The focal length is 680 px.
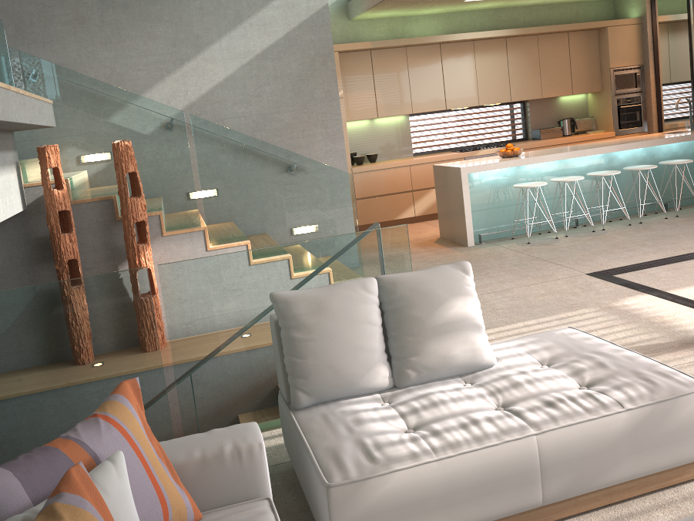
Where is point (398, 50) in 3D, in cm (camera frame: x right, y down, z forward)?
(73, -295, 936)

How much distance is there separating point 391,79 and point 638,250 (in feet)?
14.2

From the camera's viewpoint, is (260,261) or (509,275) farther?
(509,275)

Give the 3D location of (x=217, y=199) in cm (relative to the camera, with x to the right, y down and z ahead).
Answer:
(-105, -49, 552)

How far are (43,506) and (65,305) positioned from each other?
192 centimetres

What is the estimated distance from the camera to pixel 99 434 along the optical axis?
6.53 ft

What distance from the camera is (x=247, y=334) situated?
11.8 ft

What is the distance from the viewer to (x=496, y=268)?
21.4ft

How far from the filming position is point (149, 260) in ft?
17.1

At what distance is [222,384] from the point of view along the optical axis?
360 cm

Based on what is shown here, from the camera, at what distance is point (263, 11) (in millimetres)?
6620

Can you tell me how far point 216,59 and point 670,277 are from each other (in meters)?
4.60

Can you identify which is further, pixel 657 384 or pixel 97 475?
pixel 657 384

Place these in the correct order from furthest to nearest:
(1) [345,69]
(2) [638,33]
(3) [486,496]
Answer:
(2) [638,33], (1) [345,69], (3) [486,496]

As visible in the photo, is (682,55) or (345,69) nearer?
(345,69)

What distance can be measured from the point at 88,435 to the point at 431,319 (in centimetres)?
156

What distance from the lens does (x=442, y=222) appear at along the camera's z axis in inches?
325

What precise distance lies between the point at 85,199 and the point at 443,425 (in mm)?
3621

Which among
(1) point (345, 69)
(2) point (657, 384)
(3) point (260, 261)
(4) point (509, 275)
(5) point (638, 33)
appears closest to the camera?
(2) point (657, 384)

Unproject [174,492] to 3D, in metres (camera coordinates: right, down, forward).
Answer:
(-0.52, 0.69, 2.12)

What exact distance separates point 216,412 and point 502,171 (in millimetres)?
5170

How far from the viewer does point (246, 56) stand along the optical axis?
262 inches

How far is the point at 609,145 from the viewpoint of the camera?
8.01 metres
